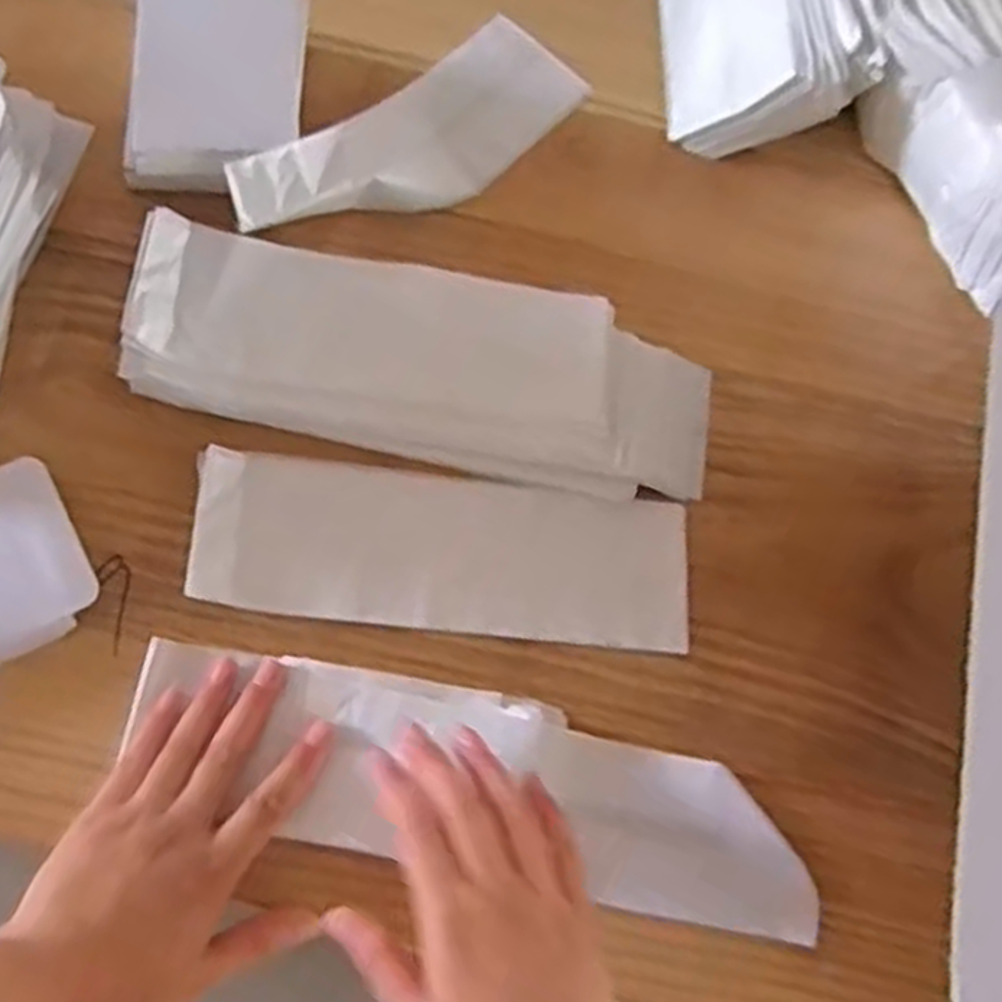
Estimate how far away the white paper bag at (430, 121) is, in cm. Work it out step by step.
Edges: (241, 231), (558, 58)
True span ≈ 20.6 cm
Apparent span = √((558 - 241)² + (231 - 58)²) = 361 px
Focal length ≈ 1130 px
Depth = focal length · true span / apparent span = 1130 · 20.6 / 361 = 64.5 cm
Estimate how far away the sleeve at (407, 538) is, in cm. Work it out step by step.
Edges: (194, 522), (686, 586)
True span ≈ 25.1 cm
Apparent span = √((686 - 194)² + (586 - 522)²) = 496 px
Depth = focal length · true span / apparent span = 1130 · 25.1 / 496 = 57.2 cm
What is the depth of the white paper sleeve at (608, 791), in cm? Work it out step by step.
Edges: (122, 732), (816, 884)
True span ≈ 32.8 cm
Apparent span = √((816 - 122)² + (884 - 732)²) = 710 px
Depth = focal length · true span / apparent span = 1130 · 32.8 / 710 = 52.2 cm
